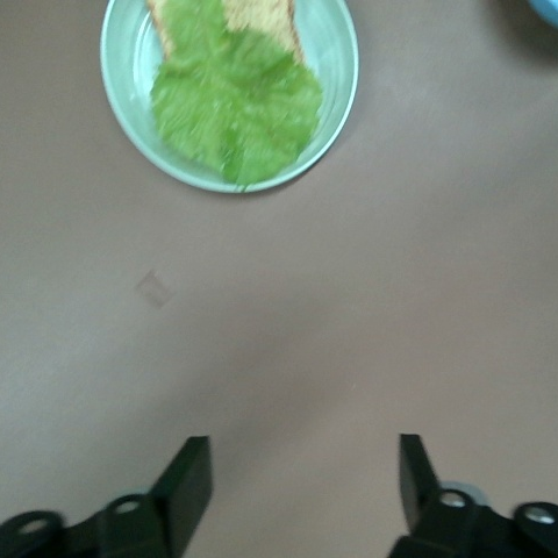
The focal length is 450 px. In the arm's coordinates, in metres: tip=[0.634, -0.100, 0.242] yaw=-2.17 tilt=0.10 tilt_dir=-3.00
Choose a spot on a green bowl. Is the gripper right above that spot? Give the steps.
Green bowl: pixel (129, 43)
Going straight down, the gripper lands at: (302, 307)
Offset right in the picture ~ -0.128 m
Offset up in the picture ~ 0.219 m
Picture right, in the arm's axes = (cos(yaw), sin(yaw)) = (cos(-2.17), sin(-2.17)) = (-0.564, -0.826)
Picture up, in the arm's axes = (-sin(yaw), cos(yaw)) = (0.826, -0.564)
Move = offset right * picture right + offset up * picture up = -0.128 * (-0.564, -0.826) + 0.219 * (0.826, -0.564) = (0.253, -0.018) m
Target = tip + move = (0.634, -0.100) + (0.253, -0.018) = (0.887, -0.118) m
Distance to move = sqrt(0.253**2 + (-0.018)**2) = 0.254 m
Lined up (within 0.02 m)? 0.254 >= 0.02, so no
